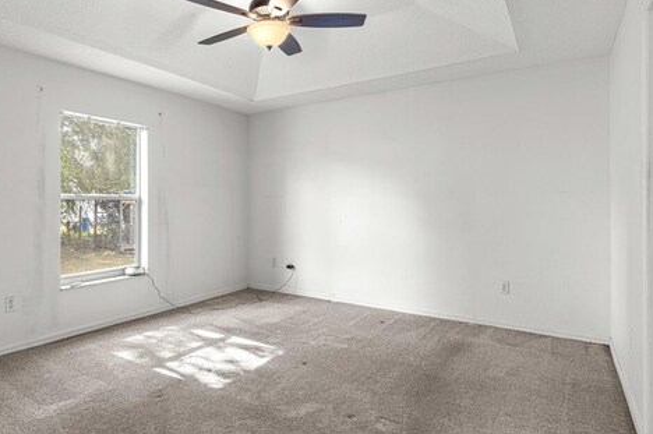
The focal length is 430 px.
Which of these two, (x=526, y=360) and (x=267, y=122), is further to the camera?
(x=267, y=122)

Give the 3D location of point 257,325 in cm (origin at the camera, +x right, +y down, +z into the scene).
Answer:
(-68, 105, 415)

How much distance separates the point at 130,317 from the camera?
167 inches

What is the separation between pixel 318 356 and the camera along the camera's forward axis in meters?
3.42

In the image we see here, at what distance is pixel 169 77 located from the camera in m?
4.02

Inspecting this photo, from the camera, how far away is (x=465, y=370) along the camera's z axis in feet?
10.6

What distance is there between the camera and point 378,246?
195 inches

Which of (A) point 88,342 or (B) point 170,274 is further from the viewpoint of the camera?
(B) point 170,274

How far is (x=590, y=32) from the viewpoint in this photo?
11.0 feet

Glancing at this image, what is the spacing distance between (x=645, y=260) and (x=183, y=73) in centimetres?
374

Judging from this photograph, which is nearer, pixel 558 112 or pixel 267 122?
pixel 558 112

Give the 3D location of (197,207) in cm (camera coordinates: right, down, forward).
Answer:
(-156, -12, 502)

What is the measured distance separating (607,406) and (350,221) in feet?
9.60

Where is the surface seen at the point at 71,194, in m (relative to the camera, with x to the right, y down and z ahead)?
(-2.37, -0.21, 3.74)

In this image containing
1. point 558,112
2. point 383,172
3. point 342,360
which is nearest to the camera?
point 342,360

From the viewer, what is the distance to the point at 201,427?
2.31m

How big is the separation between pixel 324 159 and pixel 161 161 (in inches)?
76.2

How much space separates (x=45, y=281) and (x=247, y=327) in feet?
6.04

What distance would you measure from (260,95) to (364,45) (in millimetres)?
1500

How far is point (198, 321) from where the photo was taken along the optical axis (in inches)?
167

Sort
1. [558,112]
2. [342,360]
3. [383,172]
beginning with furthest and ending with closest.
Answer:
[383,172] → [558,112] → [342,360]

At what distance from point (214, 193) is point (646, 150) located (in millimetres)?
4252

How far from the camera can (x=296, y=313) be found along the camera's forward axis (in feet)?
15.2
